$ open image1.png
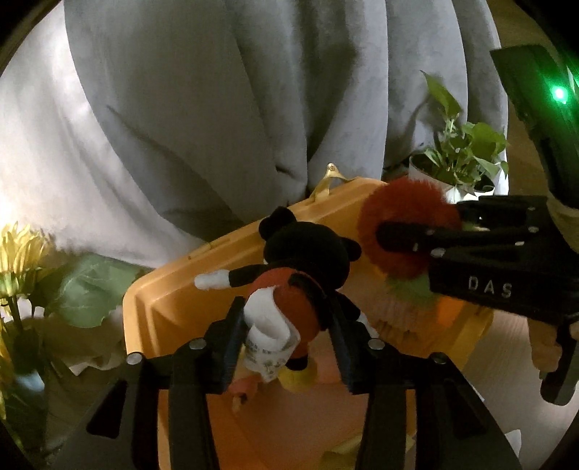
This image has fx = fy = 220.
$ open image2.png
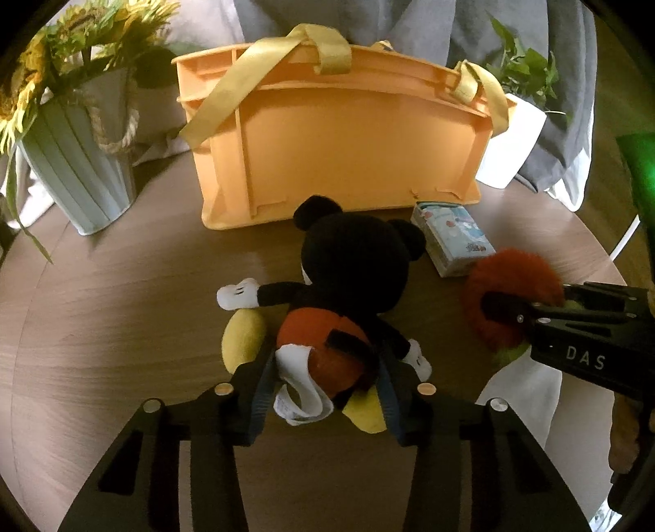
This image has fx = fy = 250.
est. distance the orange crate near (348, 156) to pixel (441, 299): 13.0 centimeters
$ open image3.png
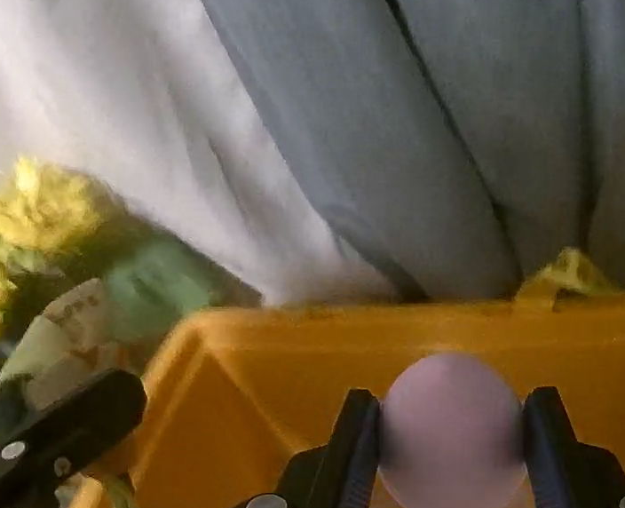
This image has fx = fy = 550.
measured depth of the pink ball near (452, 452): 9.8 centimeters
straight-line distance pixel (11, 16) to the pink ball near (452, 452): 33.4 centimeters
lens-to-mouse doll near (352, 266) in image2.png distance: 12.3 centimeters
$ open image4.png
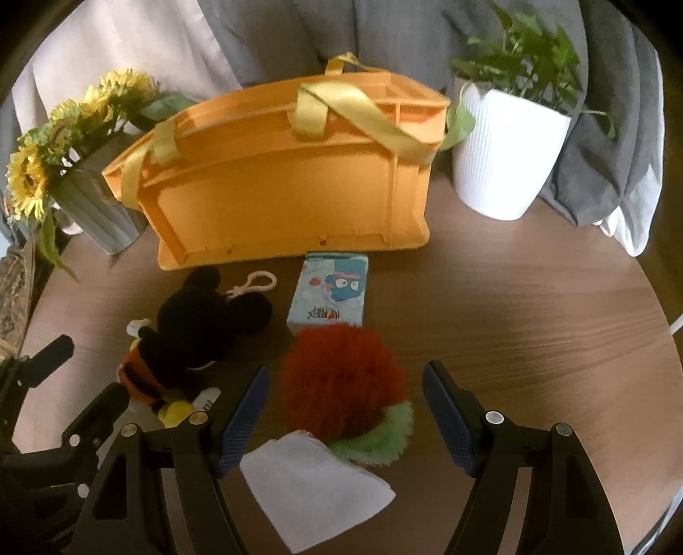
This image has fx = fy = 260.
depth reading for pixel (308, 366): 13.3 centimeters
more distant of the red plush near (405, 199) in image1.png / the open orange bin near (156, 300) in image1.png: the open orange bin
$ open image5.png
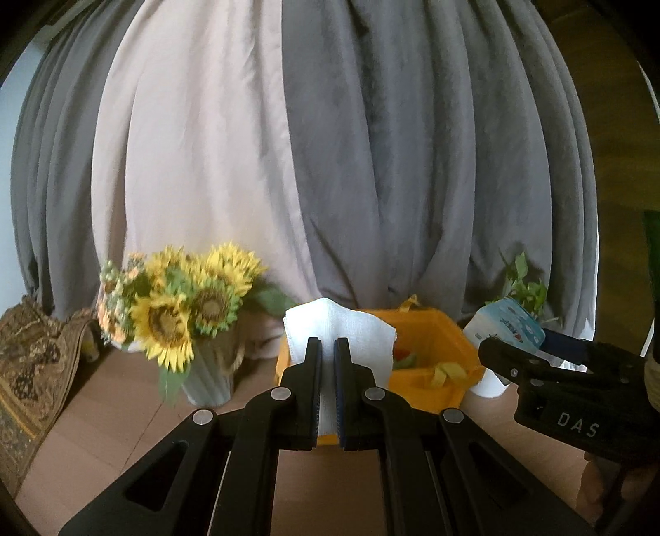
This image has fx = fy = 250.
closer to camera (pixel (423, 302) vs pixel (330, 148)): pixel (330, 148)
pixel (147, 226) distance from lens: 38.7 centimeters
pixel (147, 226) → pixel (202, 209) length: 11.7 centimeters
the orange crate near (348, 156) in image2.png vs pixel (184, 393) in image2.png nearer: pixel (184, 393) in image2.png
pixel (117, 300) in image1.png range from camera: 14.3 centimeters
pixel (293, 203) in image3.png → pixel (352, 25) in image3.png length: 18.8 centimeters
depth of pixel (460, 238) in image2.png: 17.2 centimeters
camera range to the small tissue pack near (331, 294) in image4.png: 18.6 centimeters
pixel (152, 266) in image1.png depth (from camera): 20.8 centimeters
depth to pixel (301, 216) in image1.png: 21.3 centimeters
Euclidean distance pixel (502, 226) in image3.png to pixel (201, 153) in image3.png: 19.4 centimeters
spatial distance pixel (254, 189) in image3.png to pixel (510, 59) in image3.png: 20.0 centimeters
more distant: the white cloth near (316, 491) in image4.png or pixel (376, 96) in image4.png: pixel (376, 96) in image4.png
